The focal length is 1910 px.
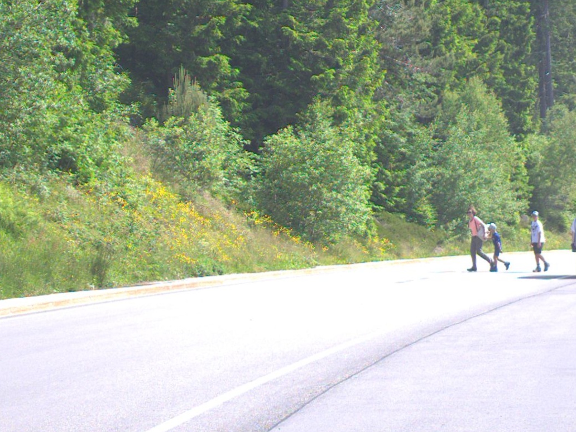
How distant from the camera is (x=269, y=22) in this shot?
7182 cm

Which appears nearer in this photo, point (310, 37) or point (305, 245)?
point (305, 245)

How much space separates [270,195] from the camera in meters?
64.5

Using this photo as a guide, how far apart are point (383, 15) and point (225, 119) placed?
53.8 ft

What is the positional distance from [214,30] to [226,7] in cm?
216

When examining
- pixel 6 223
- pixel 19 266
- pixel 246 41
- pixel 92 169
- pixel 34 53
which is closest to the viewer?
pixel 19 266

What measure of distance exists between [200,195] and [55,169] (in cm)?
971

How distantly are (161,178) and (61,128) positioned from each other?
25.3ft

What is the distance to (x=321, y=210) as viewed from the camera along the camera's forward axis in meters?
65.5

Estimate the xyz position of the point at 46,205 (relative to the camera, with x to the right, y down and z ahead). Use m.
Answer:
(-5.40, -0.22, 42.87)

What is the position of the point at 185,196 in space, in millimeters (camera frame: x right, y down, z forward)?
(-2996, -556, 55660)

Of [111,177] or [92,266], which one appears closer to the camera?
[92,266]

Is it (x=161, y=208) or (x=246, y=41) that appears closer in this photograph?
(x=161, y=208)

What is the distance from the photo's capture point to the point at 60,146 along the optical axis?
157ft

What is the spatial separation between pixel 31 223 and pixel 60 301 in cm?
866

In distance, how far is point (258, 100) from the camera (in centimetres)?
7017

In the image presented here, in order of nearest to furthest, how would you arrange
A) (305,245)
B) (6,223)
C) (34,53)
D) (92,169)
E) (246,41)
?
1. (6,223)
2. (34,53)
3. (92,169)
4. (305,245)
5. (246,41)

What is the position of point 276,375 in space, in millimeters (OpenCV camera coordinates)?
(-102, 1400, 16936)

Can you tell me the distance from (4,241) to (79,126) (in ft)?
29.7

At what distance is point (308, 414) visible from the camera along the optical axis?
13.6m

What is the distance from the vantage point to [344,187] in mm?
64294

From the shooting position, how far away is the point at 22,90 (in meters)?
42.7

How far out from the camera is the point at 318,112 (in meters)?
71.6
